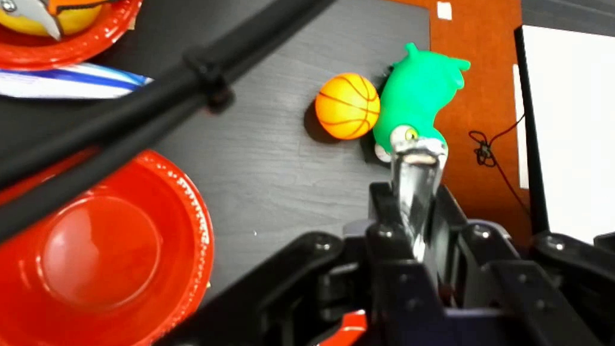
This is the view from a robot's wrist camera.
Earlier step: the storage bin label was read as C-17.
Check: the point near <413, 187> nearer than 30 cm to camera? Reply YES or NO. YES.
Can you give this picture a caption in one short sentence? A robot gripper hovers over a dark table with a green toy, a small basketball and red bowls.
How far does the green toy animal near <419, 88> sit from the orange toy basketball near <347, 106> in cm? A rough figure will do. 8 cm.
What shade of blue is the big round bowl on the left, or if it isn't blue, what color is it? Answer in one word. Red
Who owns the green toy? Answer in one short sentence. I can't tell from the photo who owns it.
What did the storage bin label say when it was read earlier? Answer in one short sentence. The storage bin label said C-17.
